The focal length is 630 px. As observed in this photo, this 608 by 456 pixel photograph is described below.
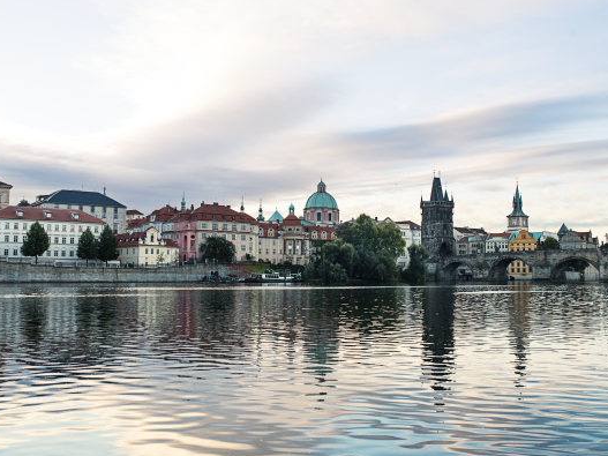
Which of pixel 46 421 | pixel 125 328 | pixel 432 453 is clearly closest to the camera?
pixel 432 453

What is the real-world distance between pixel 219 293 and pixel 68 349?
51.9 m

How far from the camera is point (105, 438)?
37.5 ft

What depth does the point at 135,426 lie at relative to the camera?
40.2ft

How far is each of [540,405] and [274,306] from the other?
37.0 m

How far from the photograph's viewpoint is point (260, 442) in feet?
36.4

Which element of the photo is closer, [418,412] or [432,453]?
[432,453]

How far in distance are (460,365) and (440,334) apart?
373 inches

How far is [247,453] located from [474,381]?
864cm

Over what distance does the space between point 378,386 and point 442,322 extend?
20.2 m

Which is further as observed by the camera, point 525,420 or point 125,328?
point 125,328

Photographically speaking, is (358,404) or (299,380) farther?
(299,380)

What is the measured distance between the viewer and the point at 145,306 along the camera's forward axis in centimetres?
4871

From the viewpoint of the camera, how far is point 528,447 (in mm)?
10839

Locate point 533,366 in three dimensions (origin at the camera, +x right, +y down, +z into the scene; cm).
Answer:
(712, 430, 1964)

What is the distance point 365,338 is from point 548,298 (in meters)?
45.0

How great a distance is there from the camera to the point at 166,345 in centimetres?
2441

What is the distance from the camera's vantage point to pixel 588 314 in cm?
4239

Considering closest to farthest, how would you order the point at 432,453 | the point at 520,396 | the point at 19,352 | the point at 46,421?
the point at 432,453
the point at 46,421
the point at 520,396
the point at 19,352

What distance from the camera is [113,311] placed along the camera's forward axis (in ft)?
142

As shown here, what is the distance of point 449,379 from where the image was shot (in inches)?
682

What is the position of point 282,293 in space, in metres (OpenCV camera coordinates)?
(-2.61, 7.84, 75.04)

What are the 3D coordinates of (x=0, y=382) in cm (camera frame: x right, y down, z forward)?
(-791, 403, 1635)
